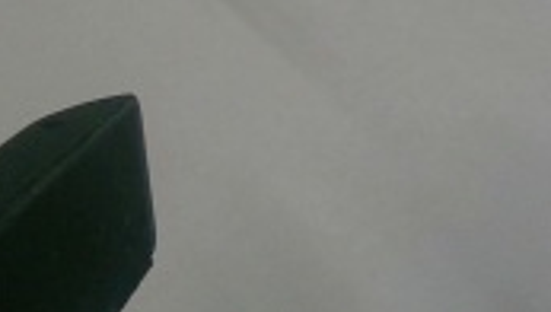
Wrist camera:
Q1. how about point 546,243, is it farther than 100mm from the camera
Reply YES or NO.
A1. YES

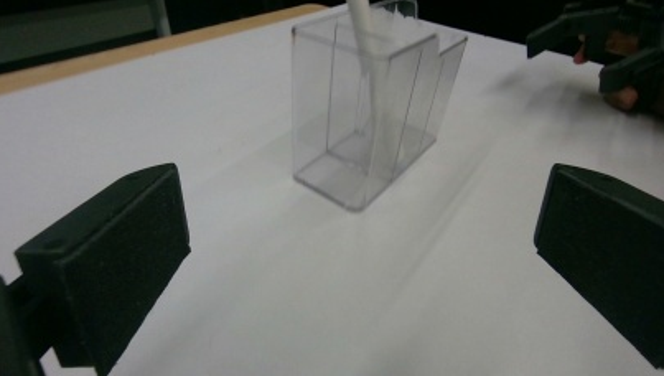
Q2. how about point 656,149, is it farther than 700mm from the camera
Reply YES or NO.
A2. NO

